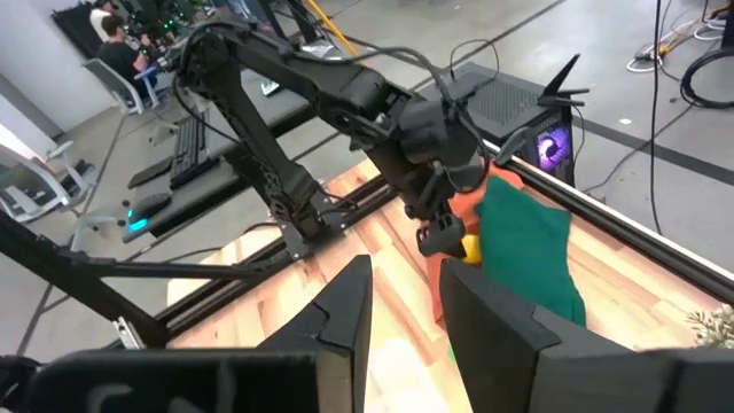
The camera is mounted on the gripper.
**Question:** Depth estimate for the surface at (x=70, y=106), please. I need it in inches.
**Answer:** 188.5 inches.

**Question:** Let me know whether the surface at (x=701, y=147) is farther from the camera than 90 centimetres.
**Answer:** Yes.

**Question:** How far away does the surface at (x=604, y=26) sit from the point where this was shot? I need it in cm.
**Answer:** 265.7 centimetres.

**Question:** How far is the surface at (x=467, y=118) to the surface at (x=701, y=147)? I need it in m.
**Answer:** 1.820 metres.

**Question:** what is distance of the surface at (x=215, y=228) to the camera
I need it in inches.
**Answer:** 97.6 inches.

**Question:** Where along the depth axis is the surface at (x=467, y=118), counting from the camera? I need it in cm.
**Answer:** 39.7 centimetres.

